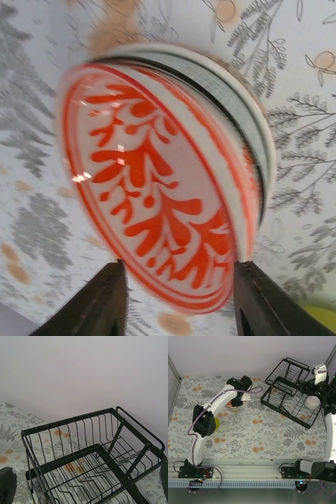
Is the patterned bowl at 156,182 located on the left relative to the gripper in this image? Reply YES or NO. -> YES
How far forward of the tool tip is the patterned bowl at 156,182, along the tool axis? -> 8.8 cm
